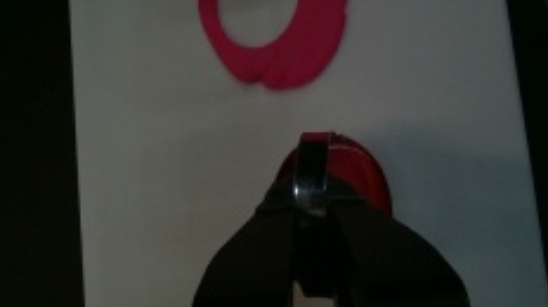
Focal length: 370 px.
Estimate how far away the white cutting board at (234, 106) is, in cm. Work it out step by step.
Actual size ~ 27.3 cm
Edge pixels: (75, 115), (519, 91)
Size in the image = sqrt((519 - 75)**2 + (115 - 91)**2) = 445 px
Distance = focal length * actual size / size in the image = 370 * 27.3 / 445 = 22.7 cm
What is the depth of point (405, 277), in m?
0.076
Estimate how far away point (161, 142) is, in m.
0.235
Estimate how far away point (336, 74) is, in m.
0.219
